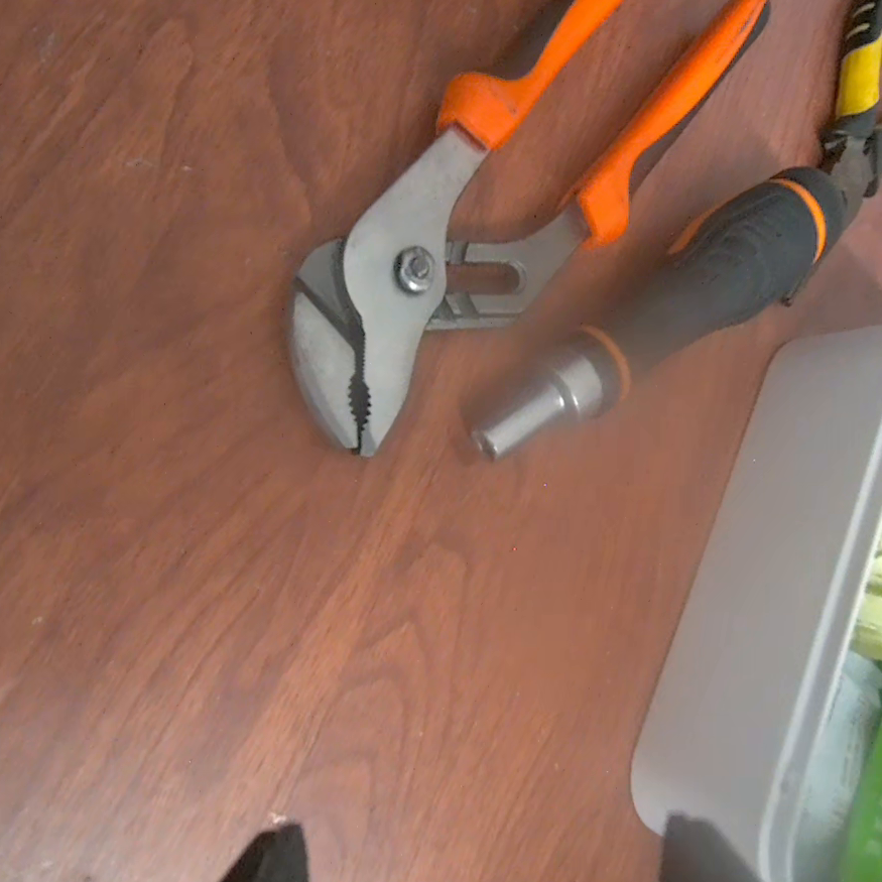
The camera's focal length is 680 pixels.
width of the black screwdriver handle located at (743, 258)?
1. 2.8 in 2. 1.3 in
2
